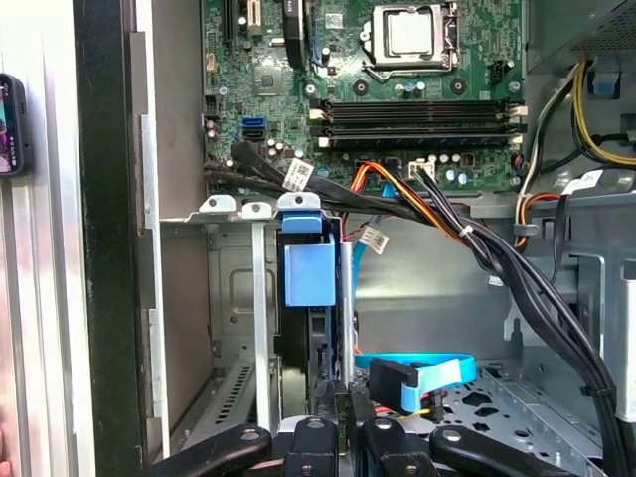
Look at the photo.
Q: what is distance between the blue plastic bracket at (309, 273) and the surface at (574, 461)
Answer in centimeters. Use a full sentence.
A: The straight-line distance between the blue plastic bracket at (309, 273) and the surface at (574, 461) is 17.0 centimeters.
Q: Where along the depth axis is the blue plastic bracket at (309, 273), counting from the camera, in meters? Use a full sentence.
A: From the lens, the blue plastic bracket at (309, 273) is about 0.166 meters away.
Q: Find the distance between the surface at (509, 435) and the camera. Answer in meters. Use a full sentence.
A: The camera sees the surface at (509, 435) at a depth of 0.231 meters.
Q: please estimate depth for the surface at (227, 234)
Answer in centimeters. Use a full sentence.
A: In camera coordinates, the surface at (227, 234) has a depth of 32.0 centimeters.
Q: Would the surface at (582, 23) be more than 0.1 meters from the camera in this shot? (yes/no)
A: yes
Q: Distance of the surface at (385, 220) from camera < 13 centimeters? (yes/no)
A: no
